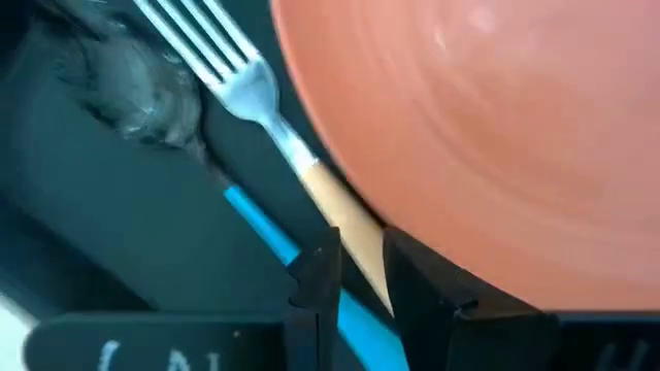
Prompt: How far from the camera would you say the surface at (598, 36) is?
Response: Maybe 4.7 inches.

Prompt: what is distance of the surface at (637, 91) to the camera
Response: Around 4.6 inches.

Prompt: Estimate the camera's range to the surface at (474, 276).
Response: Maybe 2.8 inches.

Prompt: how far away is the surface at (500, 163) from the camera in this shot
Response: Close to 5.1 inches.

